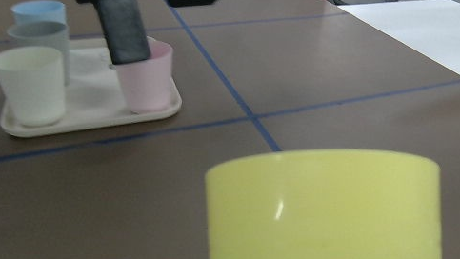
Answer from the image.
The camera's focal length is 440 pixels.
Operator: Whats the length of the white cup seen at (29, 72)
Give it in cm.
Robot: 10.1
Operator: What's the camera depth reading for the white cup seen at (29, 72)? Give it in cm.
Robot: 50.8
